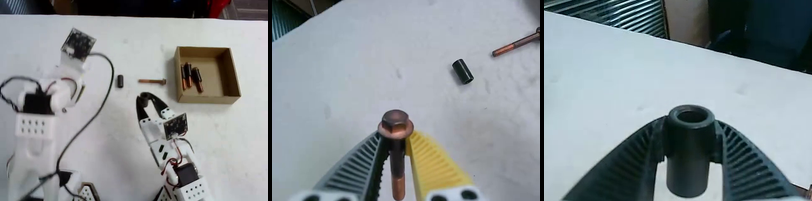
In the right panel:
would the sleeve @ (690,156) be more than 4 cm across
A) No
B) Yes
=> A) No
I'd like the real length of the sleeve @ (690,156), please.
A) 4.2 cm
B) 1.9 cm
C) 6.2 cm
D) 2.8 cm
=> A) 4.2 cm
